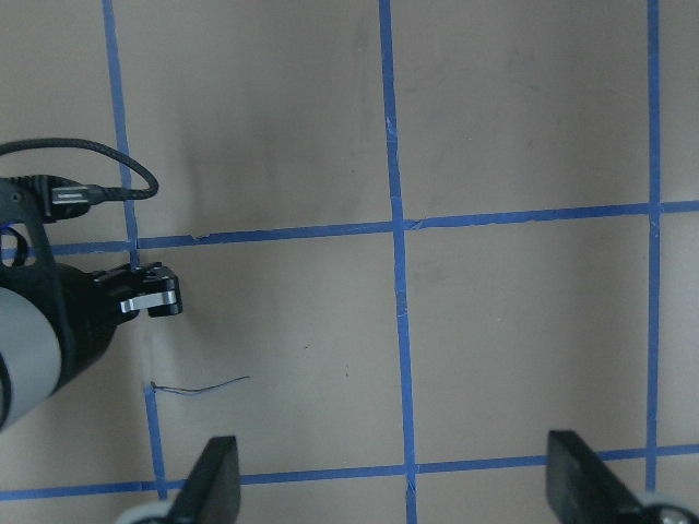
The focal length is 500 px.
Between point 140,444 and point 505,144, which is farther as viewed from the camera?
point 140,444

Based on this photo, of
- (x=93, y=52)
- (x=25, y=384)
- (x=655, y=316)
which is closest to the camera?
(x=25, y=384)

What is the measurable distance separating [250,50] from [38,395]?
326mm

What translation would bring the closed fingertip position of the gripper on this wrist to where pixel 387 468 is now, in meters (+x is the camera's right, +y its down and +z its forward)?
(0.020, 0.148, 0.340)

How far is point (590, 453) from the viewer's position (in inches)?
5.07

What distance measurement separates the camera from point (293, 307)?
478 mm

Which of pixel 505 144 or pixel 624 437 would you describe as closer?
pixel 505 144

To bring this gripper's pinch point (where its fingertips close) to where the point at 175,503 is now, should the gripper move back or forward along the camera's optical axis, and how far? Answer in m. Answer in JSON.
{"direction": "back", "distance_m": 0.049}

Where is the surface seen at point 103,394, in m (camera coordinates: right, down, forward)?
(-0.244, 0.131, 0.486)

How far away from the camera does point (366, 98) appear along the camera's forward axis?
1.492 feet

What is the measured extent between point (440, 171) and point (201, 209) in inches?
8.77

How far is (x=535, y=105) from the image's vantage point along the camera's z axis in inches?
17.98

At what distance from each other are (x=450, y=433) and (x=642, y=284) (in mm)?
233

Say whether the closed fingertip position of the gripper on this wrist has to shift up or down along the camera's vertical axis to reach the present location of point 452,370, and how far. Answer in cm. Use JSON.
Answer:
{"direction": "down", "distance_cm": 4.8}

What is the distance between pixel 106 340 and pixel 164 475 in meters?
0.241

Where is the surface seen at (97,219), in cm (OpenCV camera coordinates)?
(-23.8, -3.6, 46.5)

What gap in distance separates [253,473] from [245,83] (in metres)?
0.372

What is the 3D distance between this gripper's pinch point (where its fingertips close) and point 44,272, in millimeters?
236

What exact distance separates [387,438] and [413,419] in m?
0.032

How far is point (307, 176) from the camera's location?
46.3cm

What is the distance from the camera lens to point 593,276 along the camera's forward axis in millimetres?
477

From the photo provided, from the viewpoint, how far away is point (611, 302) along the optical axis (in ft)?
1.575

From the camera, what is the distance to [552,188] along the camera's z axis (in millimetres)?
466

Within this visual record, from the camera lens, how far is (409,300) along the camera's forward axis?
478 millimetres

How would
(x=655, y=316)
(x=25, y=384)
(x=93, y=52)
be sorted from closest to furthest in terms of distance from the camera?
1. (x=25, y=384)
2. (x=93, y=52)
3. (x=655, y=316)

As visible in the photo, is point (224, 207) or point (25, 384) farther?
point (224, 207)

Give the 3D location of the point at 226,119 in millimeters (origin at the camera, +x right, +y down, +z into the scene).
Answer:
(-117, -126, 456)
